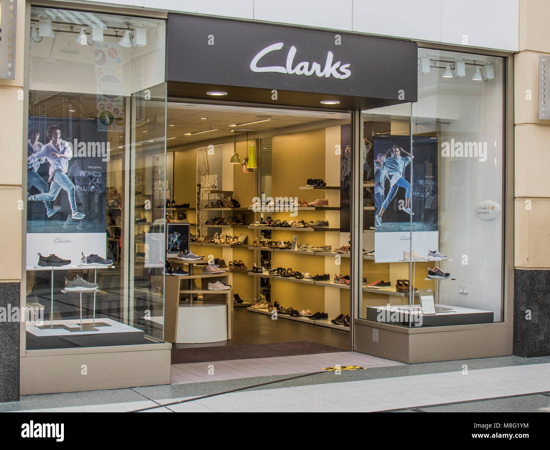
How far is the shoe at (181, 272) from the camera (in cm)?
847.7
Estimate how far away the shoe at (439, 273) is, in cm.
731.6
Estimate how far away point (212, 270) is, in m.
8.961
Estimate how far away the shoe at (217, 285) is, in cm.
877.3
